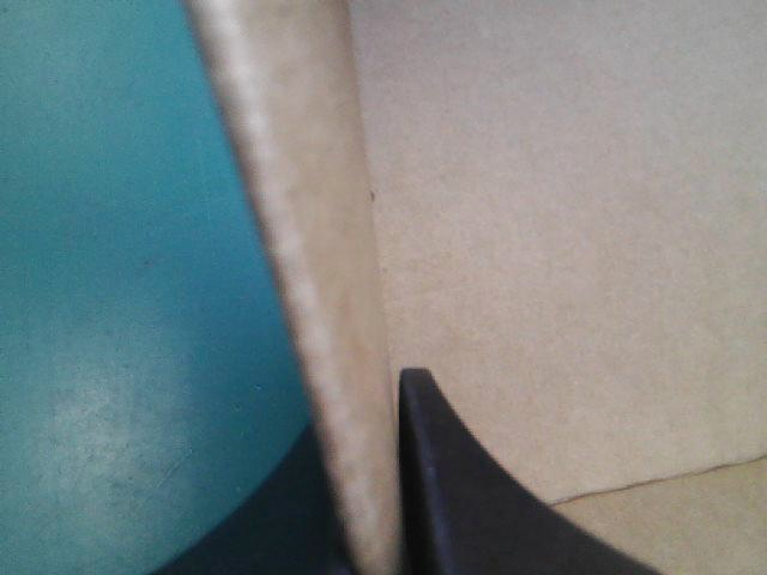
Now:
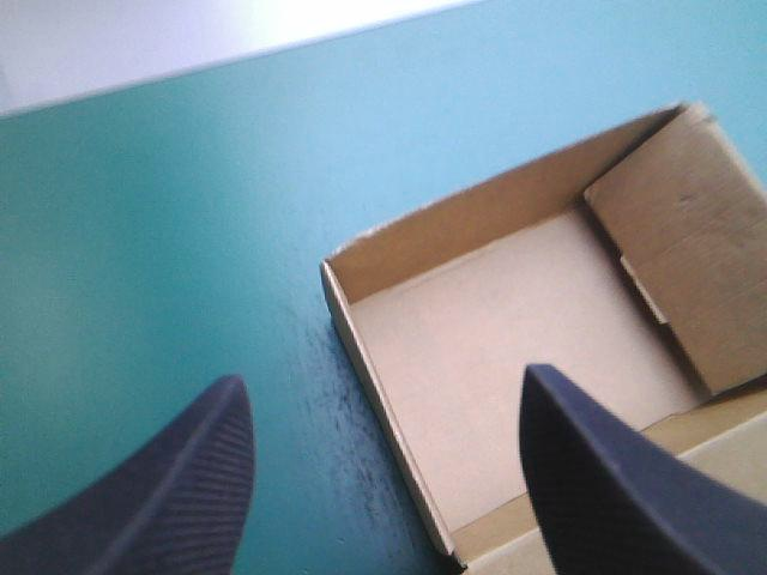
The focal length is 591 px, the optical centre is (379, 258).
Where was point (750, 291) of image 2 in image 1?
out of view
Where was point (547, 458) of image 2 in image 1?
on the gripper
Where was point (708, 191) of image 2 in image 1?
out of view
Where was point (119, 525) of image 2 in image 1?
on the gripper
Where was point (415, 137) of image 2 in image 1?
out of view
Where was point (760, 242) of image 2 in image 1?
out of view
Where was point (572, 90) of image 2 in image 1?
out of view
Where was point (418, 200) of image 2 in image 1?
out of view
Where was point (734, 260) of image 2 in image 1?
out of view
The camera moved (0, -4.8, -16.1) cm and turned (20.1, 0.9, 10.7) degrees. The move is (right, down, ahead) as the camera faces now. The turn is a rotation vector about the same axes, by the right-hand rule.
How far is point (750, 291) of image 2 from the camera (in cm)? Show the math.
Match in image 1: out of view, so can't triangulate
Depth ~ 39.3 cm
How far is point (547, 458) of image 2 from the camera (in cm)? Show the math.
Match in image 1: it moves with the camera, so can't triangulate
Depth ~ 10.3 cm
